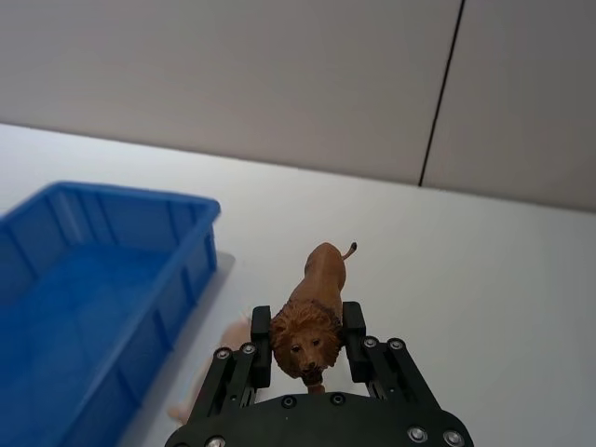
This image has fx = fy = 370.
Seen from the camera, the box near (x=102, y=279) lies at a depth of 34.8 centimeters.
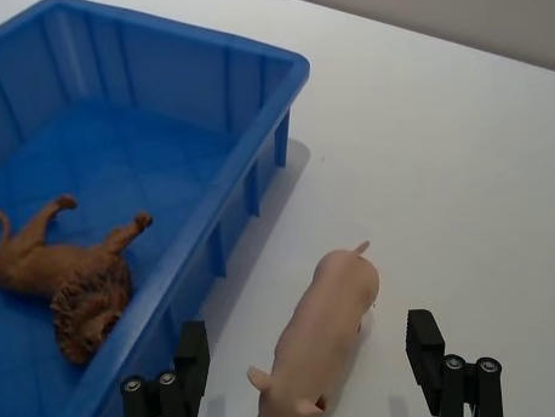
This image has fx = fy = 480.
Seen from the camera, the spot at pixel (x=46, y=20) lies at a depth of 29.8 centimeters.
